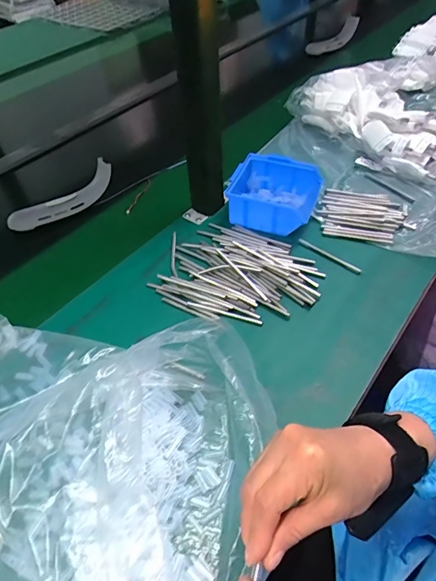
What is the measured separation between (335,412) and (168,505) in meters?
0.214

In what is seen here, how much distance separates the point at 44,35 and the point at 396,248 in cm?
156.5

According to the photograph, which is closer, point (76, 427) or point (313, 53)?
point (76, 427)

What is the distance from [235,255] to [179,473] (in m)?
0.313

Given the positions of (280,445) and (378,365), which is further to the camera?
(378,365)

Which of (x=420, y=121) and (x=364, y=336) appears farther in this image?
(x=420, y=121)

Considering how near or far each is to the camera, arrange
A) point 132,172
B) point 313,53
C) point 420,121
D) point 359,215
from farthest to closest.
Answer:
point 132,172 → point 313,53 → point 420,121 → point 359,215

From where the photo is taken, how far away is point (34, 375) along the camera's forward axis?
1.581 feet

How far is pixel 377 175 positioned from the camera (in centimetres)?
73.1

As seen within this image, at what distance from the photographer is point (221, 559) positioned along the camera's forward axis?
356mm

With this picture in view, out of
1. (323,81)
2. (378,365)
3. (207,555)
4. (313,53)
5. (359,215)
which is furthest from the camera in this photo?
(313,53)

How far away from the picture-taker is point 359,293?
21.92 inches

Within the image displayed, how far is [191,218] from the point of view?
678 mm

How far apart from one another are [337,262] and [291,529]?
40.7cm

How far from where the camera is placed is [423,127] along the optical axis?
2.446 feet

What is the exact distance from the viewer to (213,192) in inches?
25.26

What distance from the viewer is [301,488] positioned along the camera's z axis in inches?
10.18

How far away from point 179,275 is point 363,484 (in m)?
0.386

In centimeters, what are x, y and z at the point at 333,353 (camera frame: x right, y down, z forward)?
(14.8, 8.1, 50.1)

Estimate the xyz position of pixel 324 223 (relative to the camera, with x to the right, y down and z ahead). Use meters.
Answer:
(0.176, -0.110, 0.650)

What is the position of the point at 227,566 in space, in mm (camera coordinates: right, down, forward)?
(8, 247, 351)

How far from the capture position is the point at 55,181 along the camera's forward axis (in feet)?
4.879

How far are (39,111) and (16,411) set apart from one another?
1.636 metres
